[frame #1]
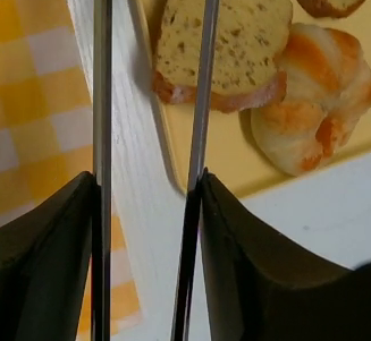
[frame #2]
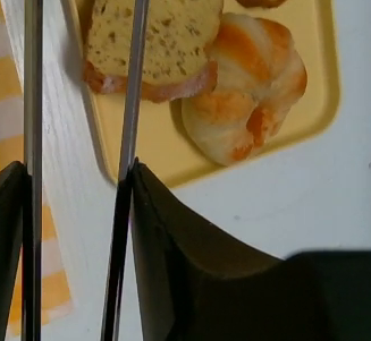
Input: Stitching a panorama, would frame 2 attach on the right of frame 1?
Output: Yes.
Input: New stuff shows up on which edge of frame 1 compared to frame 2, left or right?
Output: Left.
